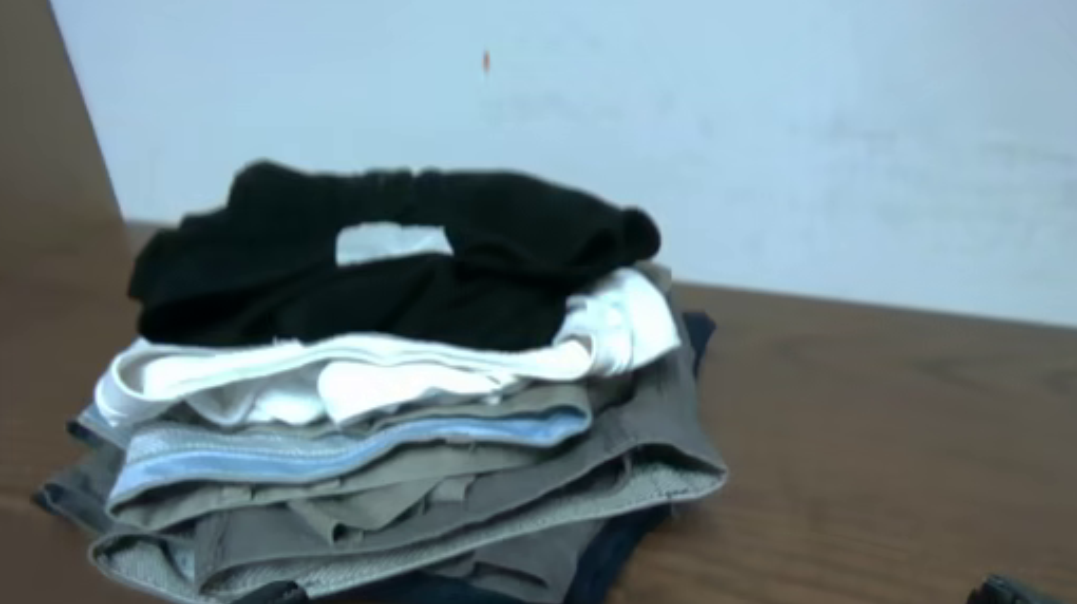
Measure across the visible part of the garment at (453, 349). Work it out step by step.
True span: about 20.9 cm
Edges: (95, 403), (672, 317)
Span in the image = sqrt((672 - 95)^2 + (403 - 317)^2) = 583 px
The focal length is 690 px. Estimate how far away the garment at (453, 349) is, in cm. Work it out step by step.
Distance from the camera = focal length * true span / span in the image = 690 * 20.9 / 583 = 24.7 cm
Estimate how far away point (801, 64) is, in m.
0.512
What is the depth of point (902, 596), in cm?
32.6
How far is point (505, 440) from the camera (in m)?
0.243
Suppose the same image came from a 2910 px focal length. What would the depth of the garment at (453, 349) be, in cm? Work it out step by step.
Distance from the camera = focal length * true span / span in the image = 2910 * 20.9 / 583 = 104.3 cm
